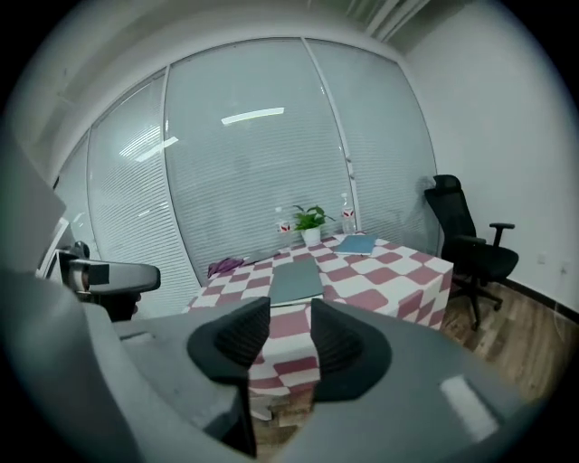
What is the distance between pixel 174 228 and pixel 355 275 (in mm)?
970

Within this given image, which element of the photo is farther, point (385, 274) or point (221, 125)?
point (221, 125)

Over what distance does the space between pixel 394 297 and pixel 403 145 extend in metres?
1.24

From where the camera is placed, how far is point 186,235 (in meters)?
0.72

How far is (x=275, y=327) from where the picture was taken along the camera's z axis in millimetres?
252

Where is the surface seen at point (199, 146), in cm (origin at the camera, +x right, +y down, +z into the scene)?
(-53.5, -50.8, 63.8)

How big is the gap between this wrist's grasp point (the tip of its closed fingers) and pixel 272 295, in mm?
272

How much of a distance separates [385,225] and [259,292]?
0.98 metres

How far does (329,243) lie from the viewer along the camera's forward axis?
682mm

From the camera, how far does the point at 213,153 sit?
0.66m

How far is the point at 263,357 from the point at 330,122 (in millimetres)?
1104

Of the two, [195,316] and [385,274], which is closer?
[195,316]

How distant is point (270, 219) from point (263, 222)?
4.5cm

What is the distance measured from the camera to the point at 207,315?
0.07 m

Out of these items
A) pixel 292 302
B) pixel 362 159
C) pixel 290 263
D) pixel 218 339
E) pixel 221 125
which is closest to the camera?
pixel 218 339

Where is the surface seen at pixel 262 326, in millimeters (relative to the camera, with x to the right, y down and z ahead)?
(-22, 76, 95)

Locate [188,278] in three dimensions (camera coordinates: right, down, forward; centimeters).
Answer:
(-66.8, 30.2, 75.1)

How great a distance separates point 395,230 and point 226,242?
1228mm

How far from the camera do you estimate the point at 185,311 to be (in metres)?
0.33

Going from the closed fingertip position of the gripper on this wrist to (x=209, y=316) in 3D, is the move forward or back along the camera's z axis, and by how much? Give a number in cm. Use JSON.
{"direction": "back", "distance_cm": 4.3}

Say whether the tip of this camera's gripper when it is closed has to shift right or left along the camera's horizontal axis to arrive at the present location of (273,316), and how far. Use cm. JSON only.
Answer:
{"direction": "left", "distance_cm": 3.1}

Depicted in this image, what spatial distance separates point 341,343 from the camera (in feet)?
0.21

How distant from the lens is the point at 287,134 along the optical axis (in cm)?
69.8

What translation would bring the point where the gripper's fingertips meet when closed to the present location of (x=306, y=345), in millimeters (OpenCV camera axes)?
(35, 147, 91)

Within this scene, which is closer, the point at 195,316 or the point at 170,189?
the point at 195,316

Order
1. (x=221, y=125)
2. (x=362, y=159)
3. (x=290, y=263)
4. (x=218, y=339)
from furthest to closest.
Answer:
(x=362, y=159) > (x=221, y=125) > (x=290, y=263) > (x=218, y=339)

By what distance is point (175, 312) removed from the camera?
78.1 cm
